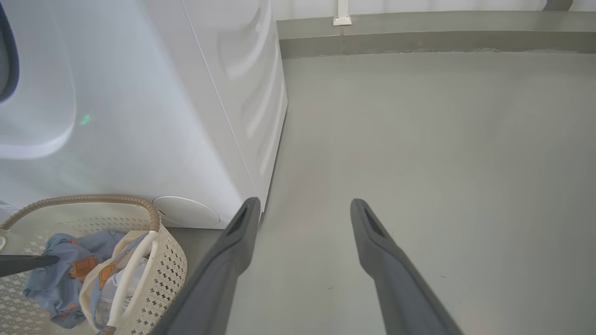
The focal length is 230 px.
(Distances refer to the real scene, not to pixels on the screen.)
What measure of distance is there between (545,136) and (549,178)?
0.448 ft

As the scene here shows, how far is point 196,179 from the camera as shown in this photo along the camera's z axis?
300mm

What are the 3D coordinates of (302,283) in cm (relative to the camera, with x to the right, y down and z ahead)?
(0.8, 17.7, 35.6)

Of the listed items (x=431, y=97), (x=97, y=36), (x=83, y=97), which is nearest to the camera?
(x=97, y=36)

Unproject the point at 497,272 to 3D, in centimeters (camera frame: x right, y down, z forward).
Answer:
(29.7, 15.4, 33.3)

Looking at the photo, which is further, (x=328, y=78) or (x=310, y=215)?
(x=328, y=78)

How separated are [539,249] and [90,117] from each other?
24.85 inches

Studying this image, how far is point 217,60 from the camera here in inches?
9.91

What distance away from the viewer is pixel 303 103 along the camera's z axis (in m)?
0.687

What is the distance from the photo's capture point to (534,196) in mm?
404

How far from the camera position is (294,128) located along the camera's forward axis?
23.94 inches

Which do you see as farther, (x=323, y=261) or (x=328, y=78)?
(x=328, y=78)

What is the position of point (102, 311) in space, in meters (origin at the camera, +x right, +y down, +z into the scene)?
(-0.230, 0.168, 0.261)

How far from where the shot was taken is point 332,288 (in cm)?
34.6

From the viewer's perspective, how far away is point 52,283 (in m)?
0.287

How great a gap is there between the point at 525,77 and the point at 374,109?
485 mm

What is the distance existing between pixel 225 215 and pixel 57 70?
0.848 feet

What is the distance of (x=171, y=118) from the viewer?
22.6cm

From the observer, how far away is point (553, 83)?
0.625 metres

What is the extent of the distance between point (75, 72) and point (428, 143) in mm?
592

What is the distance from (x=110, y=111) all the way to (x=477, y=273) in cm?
51.4

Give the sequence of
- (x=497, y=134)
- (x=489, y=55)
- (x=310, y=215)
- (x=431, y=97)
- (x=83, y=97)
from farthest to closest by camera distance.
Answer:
1. (x=489, y=55)
2. (x=431, y=97)
3. (x=497, y=134)
4. (x=310, y=215)
5. (x=83, y=97)
